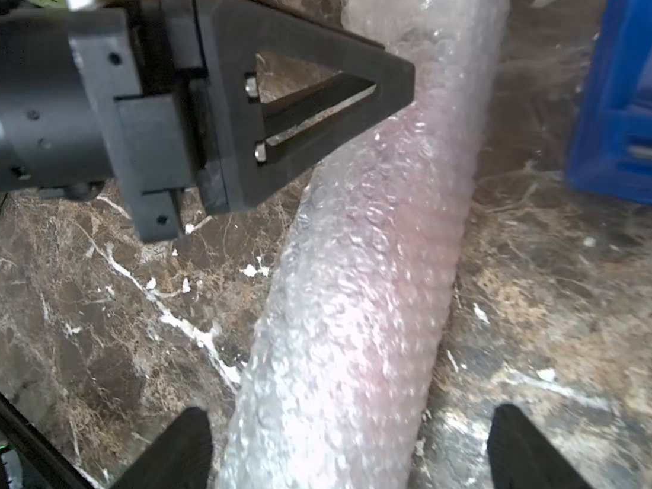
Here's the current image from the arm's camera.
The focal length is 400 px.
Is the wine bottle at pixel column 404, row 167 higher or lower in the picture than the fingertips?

Higher

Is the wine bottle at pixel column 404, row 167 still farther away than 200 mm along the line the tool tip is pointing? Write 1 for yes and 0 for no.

0

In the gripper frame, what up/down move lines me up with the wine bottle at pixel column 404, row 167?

Up by 26 mm

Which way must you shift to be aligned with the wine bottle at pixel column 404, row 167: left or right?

Right

